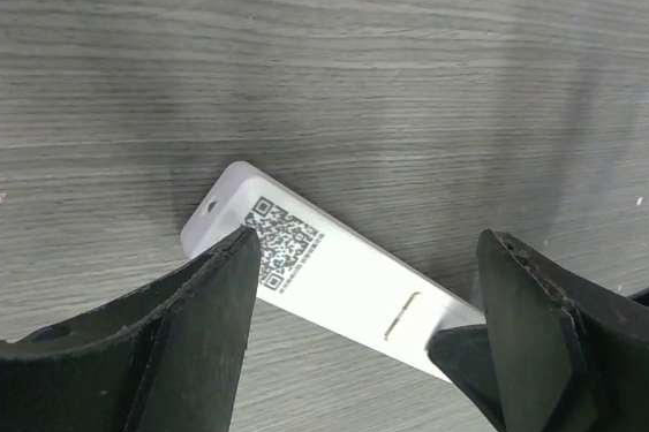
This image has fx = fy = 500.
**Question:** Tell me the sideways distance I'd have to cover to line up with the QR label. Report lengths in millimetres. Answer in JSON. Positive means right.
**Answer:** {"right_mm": -29}

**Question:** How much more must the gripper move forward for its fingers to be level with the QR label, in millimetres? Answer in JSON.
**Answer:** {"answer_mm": 10}

